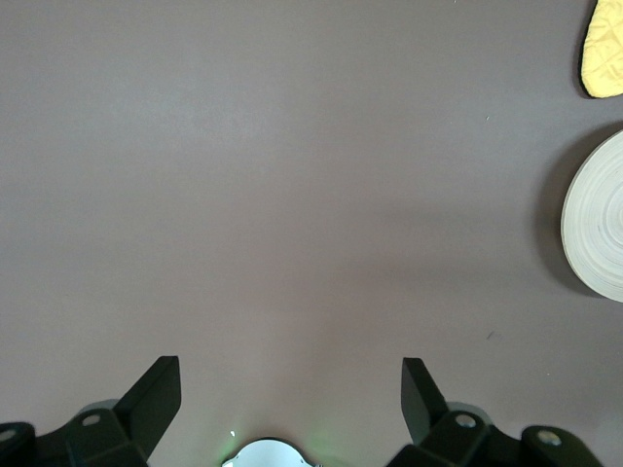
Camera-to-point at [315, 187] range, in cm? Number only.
62.6
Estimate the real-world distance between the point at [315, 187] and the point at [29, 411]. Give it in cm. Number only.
70.3
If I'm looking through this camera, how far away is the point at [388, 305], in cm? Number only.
66.9
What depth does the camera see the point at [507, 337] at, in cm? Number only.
67.9
